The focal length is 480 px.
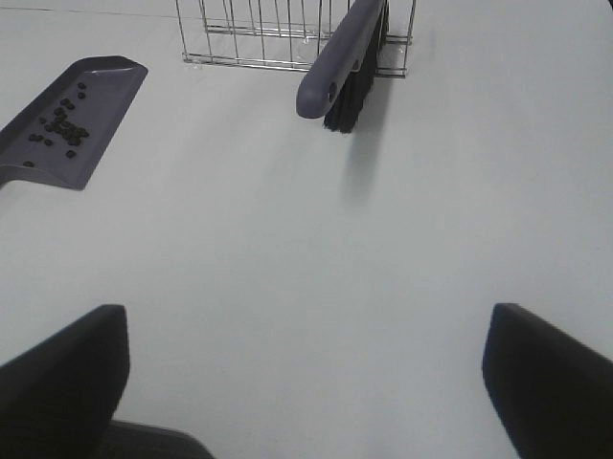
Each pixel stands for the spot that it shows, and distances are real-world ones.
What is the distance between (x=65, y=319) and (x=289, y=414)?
0.658ft

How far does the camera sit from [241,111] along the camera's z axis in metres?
0.57

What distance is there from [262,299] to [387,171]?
7.55 inches

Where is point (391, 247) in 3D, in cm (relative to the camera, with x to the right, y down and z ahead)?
(7.7, 3.1, 43.4)

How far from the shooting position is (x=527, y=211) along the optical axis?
456mm

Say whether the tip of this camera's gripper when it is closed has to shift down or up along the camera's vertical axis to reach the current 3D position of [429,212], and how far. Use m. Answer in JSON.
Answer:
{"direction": "up", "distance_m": 0.031}

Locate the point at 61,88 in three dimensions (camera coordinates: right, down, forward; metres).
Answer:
(-0.303, -0.154, 0.599)

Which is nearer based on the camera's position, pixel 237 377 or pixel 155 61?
pixel 237 377

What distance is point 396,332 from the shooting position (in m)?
0.38

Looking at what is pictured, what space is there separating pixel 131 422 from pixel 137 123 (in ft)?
1.11

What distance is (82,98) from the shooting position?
0.59 metres

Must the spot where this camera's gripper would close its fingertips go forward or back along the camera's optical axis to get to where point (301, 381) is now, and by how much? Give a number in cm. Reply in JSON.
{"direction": "forward", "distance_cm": 23.7}

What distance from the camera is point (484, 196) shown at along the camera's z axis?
0.47 m

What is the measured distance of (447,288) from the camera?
40.5 cm

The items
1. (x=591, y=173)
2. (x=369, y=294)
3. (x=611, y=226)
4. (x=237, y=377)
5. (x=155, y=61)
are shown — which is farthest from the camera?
(x=155, y=61)

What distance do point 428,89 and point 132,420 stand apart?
470 mm

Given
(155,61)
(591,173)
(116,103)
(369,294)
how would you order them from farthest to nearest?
(155,61) > (116,103) > (591,173) > (369,294)

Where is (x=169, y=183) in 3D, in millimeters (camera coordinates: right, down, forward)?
(-142, -31, 494)

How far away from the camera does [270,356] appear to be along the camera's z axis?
1.217 ft

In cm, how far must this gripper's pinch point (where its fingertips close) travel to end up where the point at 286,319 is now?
27.6

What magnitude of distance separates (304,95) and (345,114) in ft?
0.55

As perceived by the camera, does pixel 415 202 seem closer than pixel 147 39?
Yes

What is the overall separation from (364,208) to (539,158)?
197mm

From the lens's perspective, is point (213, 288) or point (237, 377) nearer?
point (237, 377)

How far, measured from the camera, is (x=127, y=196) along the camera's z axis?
48.4 cm

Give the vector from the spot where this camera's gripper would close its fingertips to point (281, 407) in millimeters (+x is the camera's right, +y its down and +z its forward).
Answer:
(-19, 109, 226)

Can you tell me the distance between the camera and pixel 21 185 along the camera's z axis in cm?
49.6
